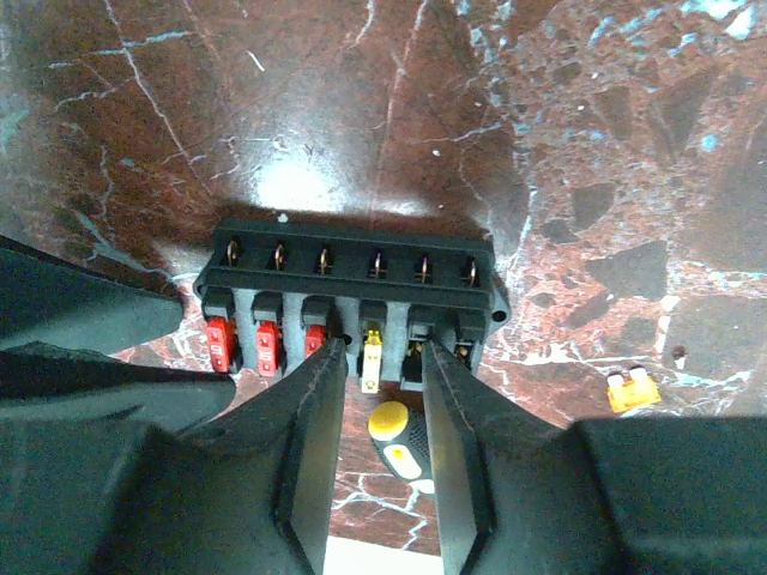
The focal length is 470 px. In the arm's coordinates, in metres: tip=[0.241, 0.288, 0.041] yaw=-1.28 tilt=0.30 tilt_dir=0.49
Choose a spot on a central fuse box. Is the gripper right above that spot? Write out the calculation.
Central fuse box: at (361, 270)
Where the gripper would land: (368, 348)
Error right in the image: about -0.003 m
Error up in the image: about 0.021 m
Image right, in the arm's axes = (cos(yaw), sin(yaw)) = (cos(-1.28), sin(-1.28)) = (0.287, -0.958)
Image up, in the arm's axes = (-sin(yaw), cos(yaw)) = (0.958, 0.287)
Move = error right * image right + error up * image up = -0.003 * (0.287, -0.958) + 0.021 * (0.958, 0.287) = (0.019, 0.009) m
New position = tip + move = (0.241, 0.288) + (0.019, 0.009) = (0.260, 0.297) m
Distance to move = sqrt(0.019^2 + 0.009^2) = 0.021 m
Lined up (within 0.02 m)? 0.021 >= 0.02, so no
